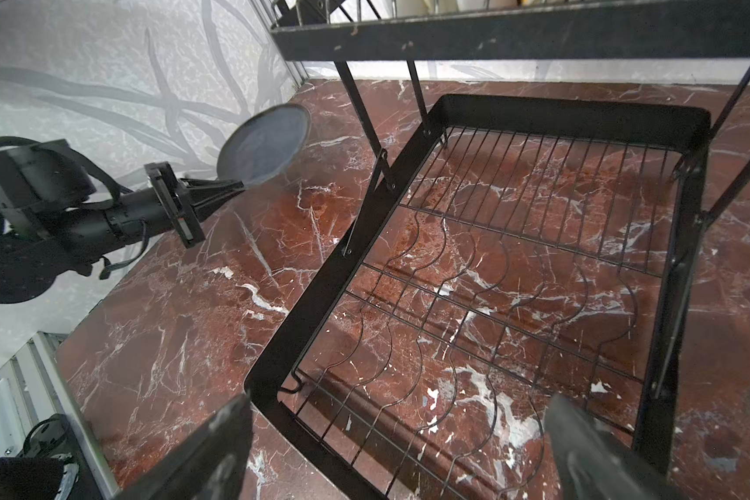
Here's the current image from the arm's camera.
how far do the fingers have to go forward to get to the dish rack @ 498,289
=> about 19.9 cm
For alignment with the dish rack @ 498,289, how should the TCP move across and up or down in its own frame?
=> 10.7 cm right and 9.8 cm down
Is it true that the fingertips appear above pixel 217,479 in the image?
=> yes
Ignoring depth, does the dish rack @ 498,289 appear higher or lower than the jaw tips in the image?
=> higher
